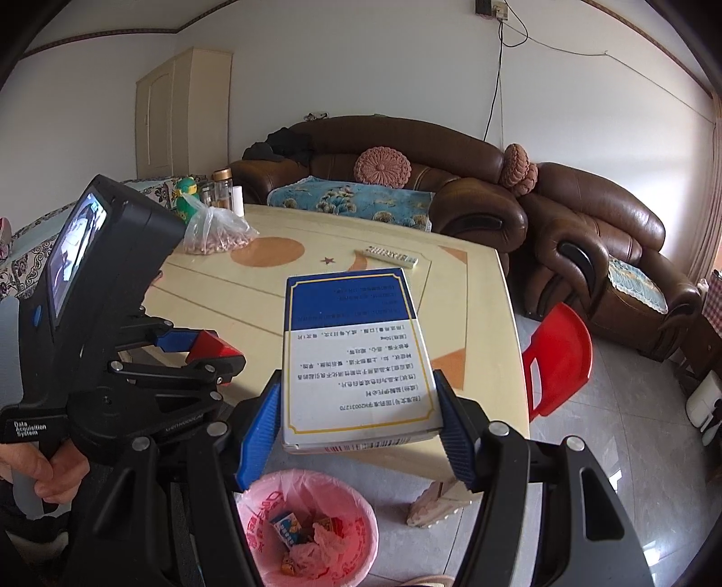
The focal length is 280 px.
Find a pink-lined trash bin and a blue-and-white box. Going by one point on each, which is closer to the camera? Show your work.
Pink-lined trash bin: at (311, 524), depth ≈ 51.8 cm
Blue-and-white box: at (356, 361), depth ≈ 11.1 cm
Compare the depths: 11.1 < 51.8
Closer: blue-and-white box
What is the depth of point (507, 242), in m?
1.180
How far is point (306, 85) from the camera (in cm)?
183.7
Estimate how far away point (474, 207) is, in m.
1.164
